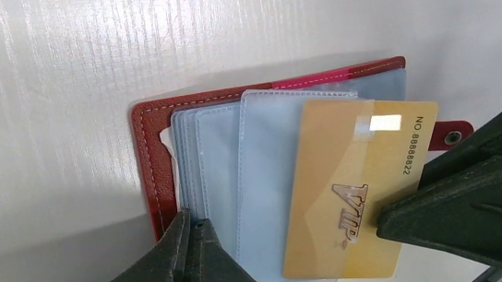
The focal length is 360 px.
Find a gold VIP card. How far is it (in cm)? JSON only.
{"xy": [363, 148], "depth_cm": 14.6}
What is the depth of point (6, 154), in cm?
11.4
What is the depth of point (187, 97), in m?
0.141
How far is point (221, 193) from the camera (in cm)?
14.9
